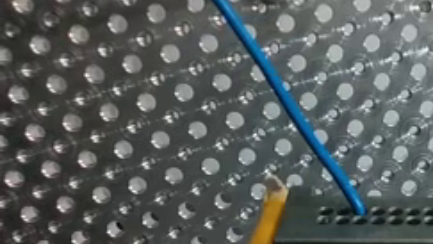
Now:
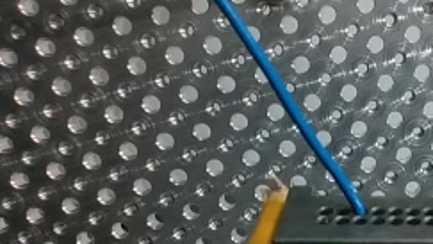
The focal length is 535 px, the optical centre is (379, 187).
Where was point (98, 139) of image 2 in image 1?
[94, 138]
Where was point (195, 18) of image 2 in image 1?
[191, 16]
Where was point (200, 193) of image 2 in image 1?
[196, 191]
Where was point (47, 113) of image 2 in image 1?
[42, 111]
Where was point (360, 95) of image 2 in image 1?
[357, 93]
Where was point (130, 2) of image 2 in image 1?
[126, 0]
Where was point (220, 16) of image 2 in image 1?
[216, 15]
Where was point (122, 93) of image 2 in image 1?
[117, 91]
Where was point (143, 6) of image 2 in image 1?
[138, 4]
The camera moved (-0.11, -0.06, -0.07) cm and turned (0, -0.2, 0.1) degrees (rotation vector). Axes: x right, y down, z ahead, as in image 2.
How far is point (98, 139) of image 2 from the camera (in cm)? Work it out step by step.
Match in image 1: (94, 138)
Lens distortion: small
Without the rotation = (94, 138) rotated by (0, 0.2, -0.1) degrees = (96, 139)
Parallax in x = 96 - 98 = -2 px, too small to triangulate
Estimated depth: about 29.3 cm
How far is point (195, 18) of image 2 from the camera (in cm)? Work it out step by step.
Match in image 1: (191, 16)
Lens distortion: small
Without the rotation = (191, 16) rotated by (0, 0.2, -0.1) degrees = (193, 17)
Parallax in x = 193 - 195 = -2 px, too small to triangulate
Estimated depth: about 29.2 cm
